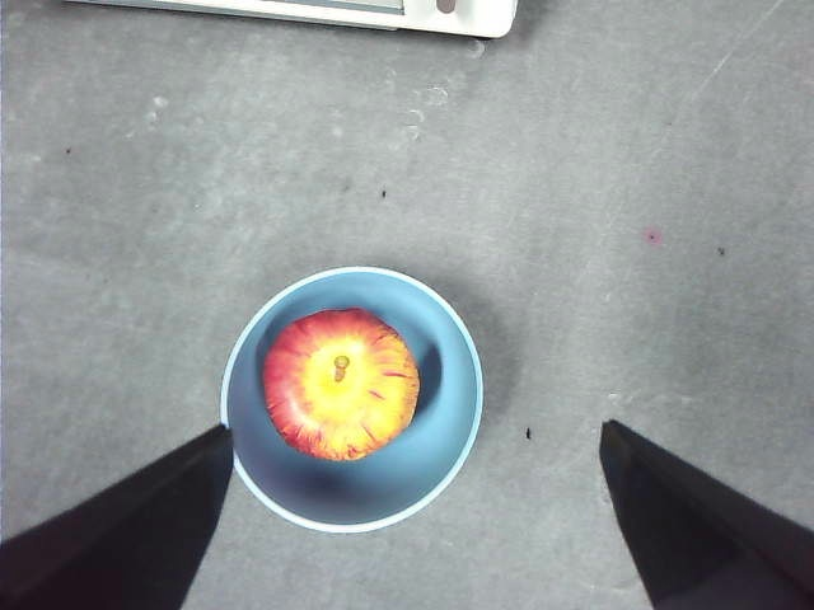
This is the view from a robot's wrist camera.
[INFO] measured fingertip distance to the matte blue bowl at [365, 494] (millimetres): 157
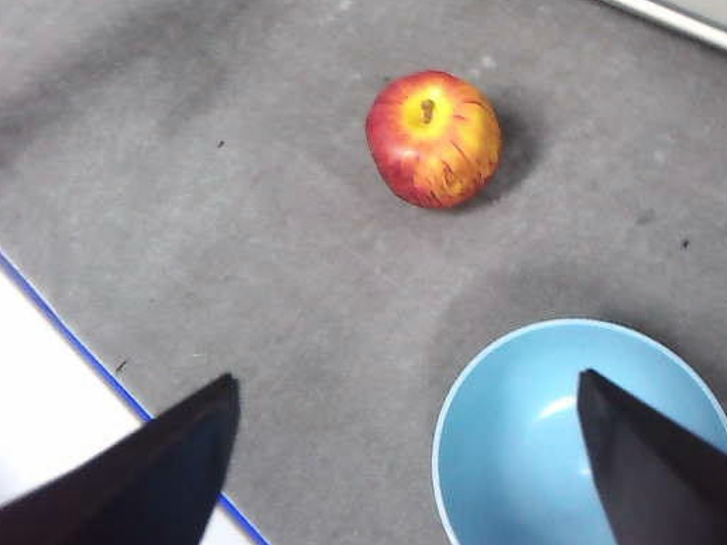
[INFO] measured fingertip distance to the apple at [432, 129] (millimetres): 228
